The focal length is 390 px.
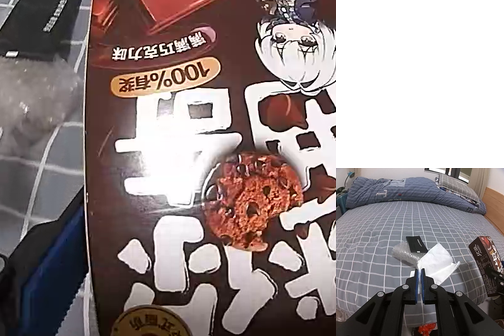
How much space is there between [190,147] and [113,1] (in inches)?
2.08

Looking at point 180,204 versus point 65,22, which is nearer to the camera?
point 180,204

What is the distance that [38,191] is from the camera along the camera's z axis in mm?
217

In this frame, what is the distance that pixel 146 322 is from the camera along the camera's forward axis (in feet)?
0.292

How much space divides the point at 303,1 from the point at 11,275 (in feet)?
0.365

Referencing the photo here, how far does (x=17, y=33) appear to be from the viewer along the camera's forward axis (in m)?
0.257

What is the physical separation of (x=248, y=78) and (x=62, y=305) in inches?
3.00

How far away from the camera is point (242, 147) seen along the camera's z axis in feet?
0.321

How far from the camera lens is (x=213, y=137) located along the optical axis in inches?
3.90

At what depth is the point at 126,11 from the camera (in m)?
0.111

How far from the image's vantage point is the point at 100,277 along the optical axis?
0.302ft

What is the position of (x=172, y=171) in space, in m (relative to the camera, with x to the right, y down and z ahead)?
(0.001, 0.001, 0.098)

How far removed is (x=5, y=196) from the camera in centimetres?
21.9

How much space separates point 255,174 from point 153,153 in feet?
0.086

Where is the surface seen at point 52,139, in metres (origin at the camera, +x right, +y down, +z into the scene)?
(-0.070, -0.014, 0.228)

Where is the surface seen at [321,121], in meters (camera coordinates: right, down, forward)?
(0.041, -0.012, 0.098)

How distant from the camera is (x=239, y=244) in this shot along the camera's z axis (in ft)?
0.303

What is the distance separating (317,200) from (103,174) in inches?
2.14

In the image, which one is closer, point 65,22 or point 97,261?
point 97,261

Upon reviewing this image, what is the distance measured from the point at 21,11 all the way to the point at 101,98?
0.210 meters
